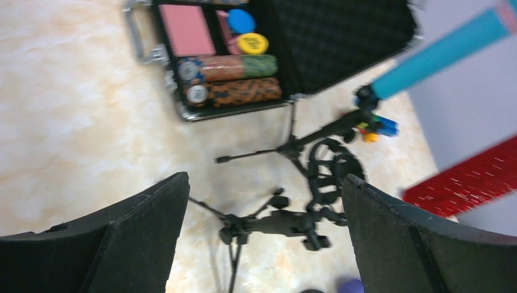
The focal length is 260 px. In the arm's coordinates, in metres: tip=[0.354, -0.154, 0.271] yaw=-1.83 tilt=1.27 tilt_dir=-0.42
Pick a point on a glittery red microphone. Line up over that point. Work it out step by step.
Glittery red microphone: pixel (480, 180)
Going straight down, the gripper lands at: (175, 218)
Error right in the image: about 0.184 m
Error up in the image: about 0.016 m
Image right, in the arm's axes = (cos(yaw), sin(yaw)) = (cos(-1.83), sin(-1.83)) = (-0.256, -0.967)
Image up, in the arm's axes = (-sin(yaw), cos(yaw)) = (0.967, -0.256)
Move = error right * image right + error up * image up = 0.184 * (-0.256, -0.967) + 0.016 * (0.967, -0.256) = (-0.032, -0.182) m
Target = tip + move = (0.354, -0.154) + (-0.032, -0.182) = (0.322, -0.336) m
Distance to move = sqrt((-0.032)^2 + (-0.182)^2) = 0.185 m
Lined up already (within 0.02 m)? 0.185 >= 0.02, so no
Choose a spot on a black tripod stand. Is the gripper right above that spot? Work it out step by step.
Black tripod stand: pixel (291, 224)
Going straight down, the gripper lands at: (175, 218)
Error right in the image: about 0.070 m
Error up in the image: about -0.015 m
Image right, in the arm's axes = (cos(yaw), sin(yaw)) = (cos(-1.83), sin(-1.83)) = (-0.256, -0.967)
Image up, in the arm's axes = (-sin(yaw), cos(yaw)) = (0.967, -0.256)
Move = error right * image right + error up * image up = 0.070 * (-0.256, -0.967) + (-0.015) * (0.967, -0.256) = (-0.032, -0.064) m
Target = tip + move = (0.354, -0.154) + (-0.032, -0.064) = (0.322, -0.218) m
Distance to move = sqrt((-0.032)^2 + (-0.064)^2) = 0.072 m
Lined up (within 0.02 m)? 0.072 >= 0.02, so no
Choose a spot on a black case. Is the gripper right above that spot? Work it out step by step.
Black case: pixel (333, 36)
Going straight down, the gripper lands at: (175, 218)
Error right in the image: about 0.201 m
Error up in the image: about 0.300 m
Image right, in the arm's axes = (cos(yaw), sin(yaw)) = (cos(-1.83), sin(-1.83)) = (-0.256, -0.967)
Image up, in the arm's axes = (-sin(yaw), cos(yaw)) = (0.967, -0.256)
Move = error right * image right + error up * image up = 0.201 * (-0.256, -0.967) + 0.300 * (0.967, -0.256) = (0.239, -0.271) m
Target = tip + move = (0.354, -0.154) + (0.239, -0.271) = (0.593, -0.425) m
Distance to move = sqrt(0.239^2 + (-0.271)^2) = 0.361 m
Lined up (within 0.02 m)? 0.361 >= 0.02, so no
